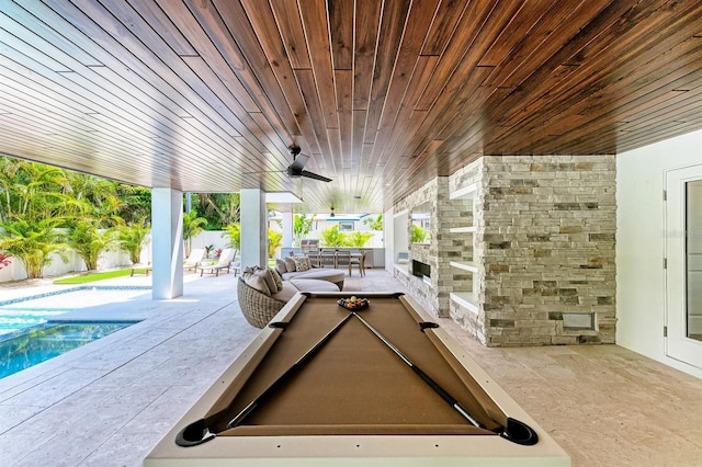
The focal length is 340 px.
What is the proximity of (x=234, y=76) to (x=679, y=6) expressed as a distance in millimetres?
2398

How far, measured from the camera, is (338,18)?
1.66 m

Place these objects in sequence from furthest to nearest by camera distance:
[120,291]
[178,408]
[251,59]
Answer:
[120,291], [178,408], [251,59]

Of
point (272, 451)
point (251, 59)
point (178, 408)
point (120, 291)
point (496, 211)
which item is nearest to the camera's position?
point (272, 451)

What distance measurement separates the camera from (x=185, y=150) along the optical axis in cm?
421

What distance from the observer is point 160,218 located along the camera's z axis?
737 cm

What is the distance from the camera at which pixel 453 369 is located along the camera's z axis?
175 centimetres

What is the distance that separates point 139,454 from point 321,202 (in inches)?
332

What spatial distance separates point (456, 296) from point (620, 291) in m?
2.12

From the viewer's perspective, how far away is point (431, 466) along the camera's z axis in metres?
1.03

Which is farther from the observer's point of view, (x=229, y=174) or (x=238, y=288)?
(x=229, y=174)

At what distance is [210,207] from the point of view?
1947 centimetres

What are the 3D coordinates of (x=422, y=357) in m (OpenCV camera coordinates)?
(0.42, 0.73, 1.98)

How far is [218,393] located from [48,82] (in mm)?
2529

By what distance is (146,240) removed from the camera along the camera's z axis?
42.6 ft

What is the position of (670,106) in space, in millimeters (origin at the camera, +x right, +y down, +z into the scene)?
(2593, -1027, 2734)

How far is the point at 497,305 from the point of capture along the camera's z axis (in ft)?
14.6

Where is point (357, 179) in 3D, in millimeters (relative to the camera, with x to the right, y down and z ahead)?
(111, -1001, 6219)

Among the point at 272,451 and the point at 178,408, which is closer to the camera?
the point at 272,451

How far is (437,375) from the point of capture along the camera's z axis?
172 centimetres

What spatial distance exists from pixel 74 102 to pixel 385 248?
11.8 meters

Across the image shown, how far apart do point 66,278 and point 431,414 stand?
40.2 ft

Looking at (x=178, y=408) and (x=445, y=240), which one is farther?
(x=445, y=240)
